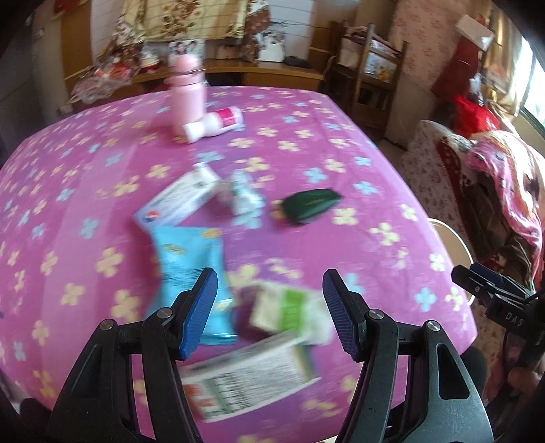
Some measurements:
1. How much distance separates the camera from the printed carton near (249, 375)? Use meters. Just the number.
0.129
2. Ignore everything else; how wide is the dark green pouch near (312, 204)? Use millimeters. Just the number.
39
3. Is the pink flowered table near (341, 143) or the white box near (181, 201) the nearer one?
white box
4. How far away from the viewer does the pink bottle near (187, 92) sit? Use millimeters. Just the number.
308
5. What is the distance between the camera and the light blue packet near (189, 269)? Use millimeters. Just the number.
197
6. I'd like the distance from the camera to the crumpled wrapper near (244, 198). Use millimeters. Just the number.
250
